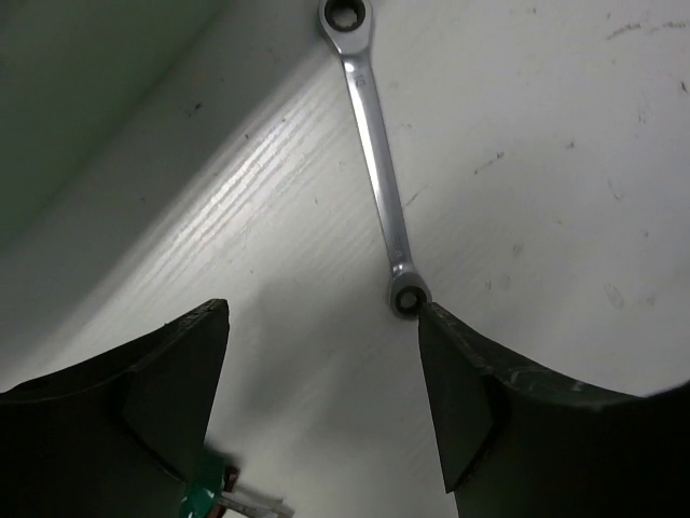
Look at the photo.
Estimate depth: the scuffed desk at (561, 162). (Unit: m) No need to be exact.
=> around 0.18m
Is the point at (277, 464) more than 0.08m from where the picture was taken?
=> yes
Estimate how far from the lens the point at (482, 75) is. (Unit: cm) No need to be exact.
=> around 18cm
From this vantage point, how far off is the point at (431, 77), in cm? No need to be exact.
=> around 18cm
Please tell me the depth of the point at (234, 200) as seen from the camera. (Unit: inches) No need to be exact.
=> around 7in
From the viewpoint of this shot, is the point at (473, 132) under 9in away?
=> yes
